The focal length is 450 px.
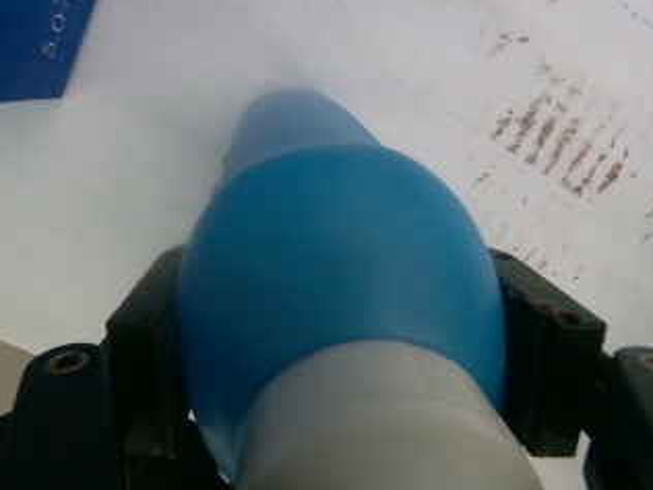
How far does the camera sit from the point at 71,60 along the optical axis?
184 mm

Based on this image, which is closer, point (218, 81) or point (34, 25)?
point (34, 25)

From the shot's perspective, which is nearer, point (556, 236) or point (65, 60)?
point (65, 60)

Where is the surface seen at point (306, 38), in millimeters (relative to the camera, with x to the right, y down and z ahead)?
(-9, -92, 200)

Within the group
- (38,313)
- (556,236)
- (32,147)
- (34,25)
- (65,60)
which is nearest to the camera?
(34,25)

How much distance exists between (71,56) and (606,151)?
257 millimetres

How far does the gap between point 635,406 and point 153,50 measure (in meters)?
0.21

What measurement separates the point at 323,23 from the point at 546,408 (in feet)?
0.58

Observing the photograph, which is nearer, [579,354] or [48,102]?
[579,354]

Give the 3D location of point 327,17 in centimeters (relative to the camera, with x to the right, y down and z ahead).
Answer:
(0.0, -10.0, 19.8)

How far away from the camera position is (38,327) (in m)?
0.23

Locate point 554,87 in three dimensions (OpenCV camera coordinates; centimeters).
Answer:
(10.8, -7.5, 22.1)

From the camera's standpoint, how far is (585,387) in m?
0.08

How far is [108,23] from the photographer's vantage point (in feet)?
0.61

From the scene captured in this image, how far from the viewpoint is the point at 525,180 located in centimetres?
23.7

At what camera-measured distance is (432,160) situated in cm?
22.7

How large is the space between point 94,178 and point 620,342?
0.31 meters

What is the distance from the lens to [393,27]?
0.20m

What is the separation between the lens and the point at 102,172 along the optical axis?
0.21 meters

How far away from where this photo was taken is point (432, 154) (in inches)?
8.91

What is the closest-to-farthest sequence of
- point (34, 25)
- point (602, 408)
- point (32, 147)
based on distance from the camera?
point (602, 408) → point (34, 25) → point (32, 147)

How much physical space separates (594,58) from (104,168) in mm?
237
